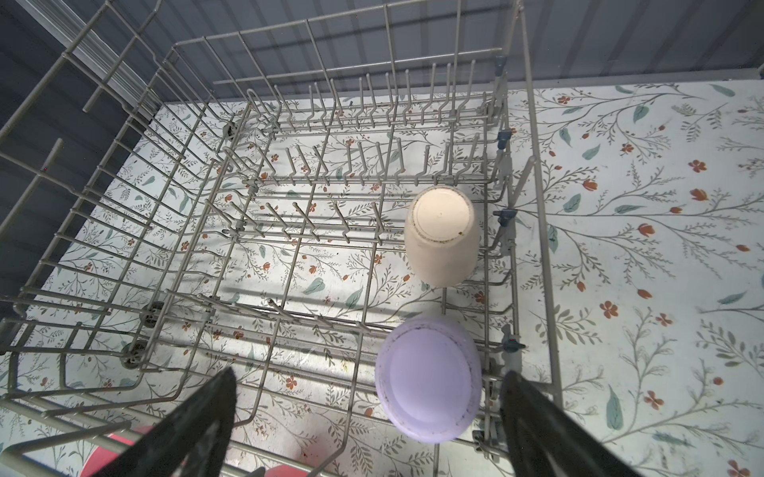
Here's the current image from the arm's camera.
Straight-line distance, the dish rack @ (327, 151) to the beige cup @ (441, 239): 33.4 centimetres.
The smaller-looking lilac cup @ (428, 378) measures 6.0 centimetres across.
The smaller-looking lilac cup @ (428, 378) sits 15.2 centimetres from the camera.
Between the dish rack and the beige cup @ (441, 239), the one that lies farther from the camera is the dish rack.
